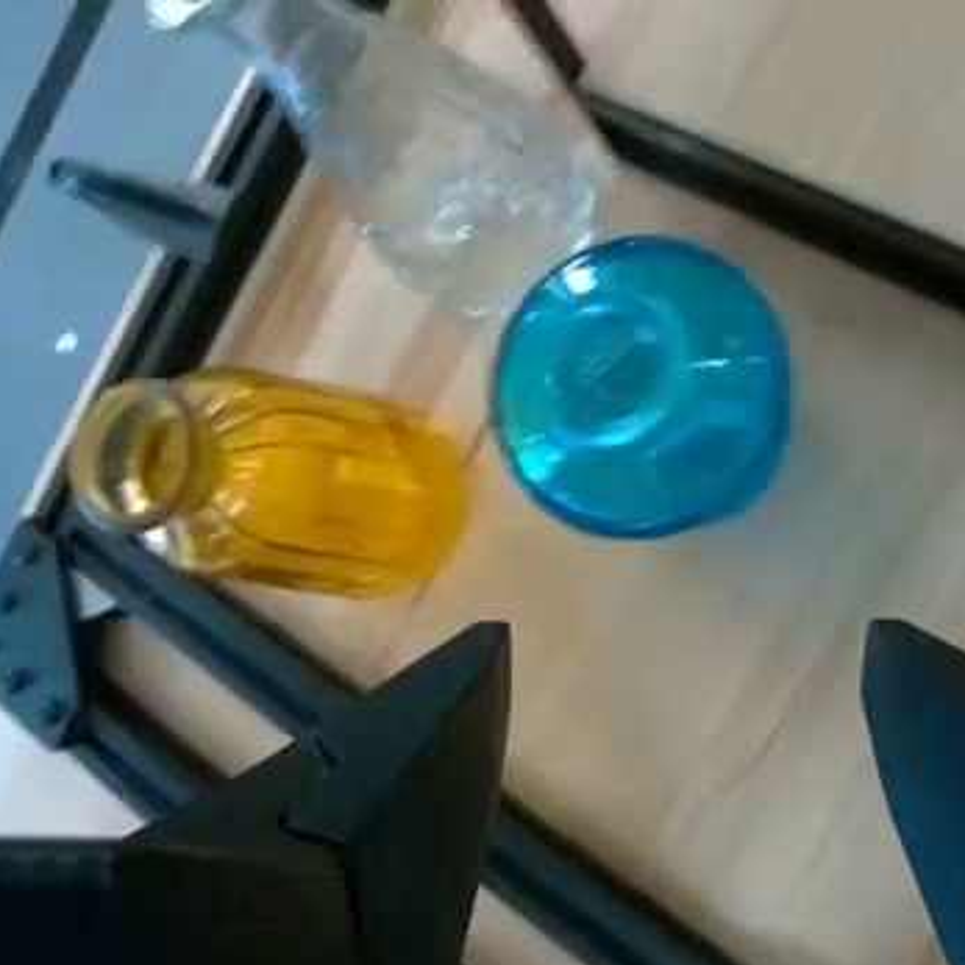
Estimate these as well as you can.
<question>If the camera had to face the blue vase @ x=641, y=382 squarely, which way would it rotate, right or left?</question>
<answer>Right</answer>
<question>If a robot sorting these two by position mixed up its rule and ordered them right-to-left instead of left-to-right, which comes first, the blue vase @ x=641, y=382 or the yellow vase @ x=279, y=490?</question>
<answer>The blue vase</answer>
